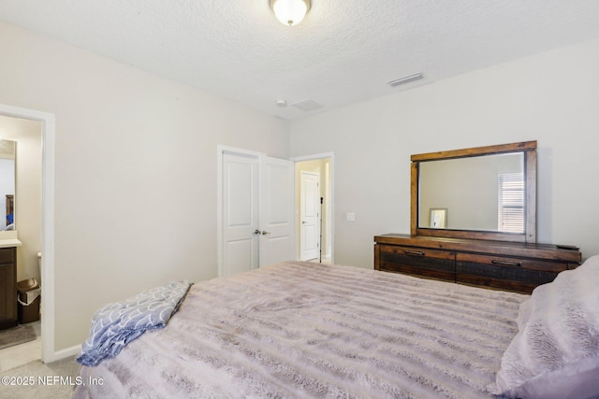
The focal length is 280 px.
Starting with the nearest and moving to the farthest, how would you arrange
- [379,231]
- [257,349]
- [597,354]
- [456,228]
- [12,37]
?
1. [597,354]
2. [257,349]
3. [12,37]
4. [456,228]
5. [379,231]

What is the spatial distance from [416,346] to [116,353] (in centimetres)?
123

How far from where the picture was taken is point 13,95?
220cm

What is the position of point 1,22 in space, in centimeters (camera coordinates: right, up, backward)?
(-228, 135, -214)

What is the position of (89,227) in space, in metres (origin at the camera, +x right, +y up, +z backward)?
(-1.92, -0.26, -2.55)

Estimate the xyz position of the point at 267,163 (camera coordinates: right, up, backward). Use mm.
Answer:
(-484, 533, -4184)

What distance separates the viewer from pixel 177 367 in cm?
98

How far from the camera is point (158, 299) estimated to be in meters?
1.50

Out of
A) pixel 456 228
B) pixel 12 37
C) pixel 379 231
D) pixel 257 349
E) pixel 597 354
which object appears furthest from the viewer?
pixel 379 231

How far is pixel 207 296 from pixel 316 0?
210 cm

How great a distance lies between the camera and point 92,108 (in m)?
2.58

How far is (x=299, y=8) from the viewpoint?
1.89 metres

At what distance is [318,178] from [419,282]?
485 cm

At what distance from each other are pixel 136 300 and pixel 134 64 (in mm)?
2443

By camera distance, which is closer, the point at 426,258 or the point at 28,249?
the point at 426,258

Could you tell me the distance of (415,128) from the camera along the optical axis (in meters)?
3.41

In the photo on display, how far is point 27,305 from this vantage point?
9.91ft

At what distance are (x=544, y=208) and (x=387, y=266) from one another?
1.55 metres

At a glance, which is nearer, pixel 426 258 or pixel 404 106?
pixel 426 258

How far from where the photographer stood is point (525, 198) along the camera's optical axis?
265 cm

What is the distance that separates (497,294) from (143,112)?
11.2ft

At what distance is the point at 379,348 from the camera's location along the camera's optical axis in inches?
40.7

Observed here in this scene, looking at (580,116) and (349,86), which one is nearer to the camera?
(580,116)
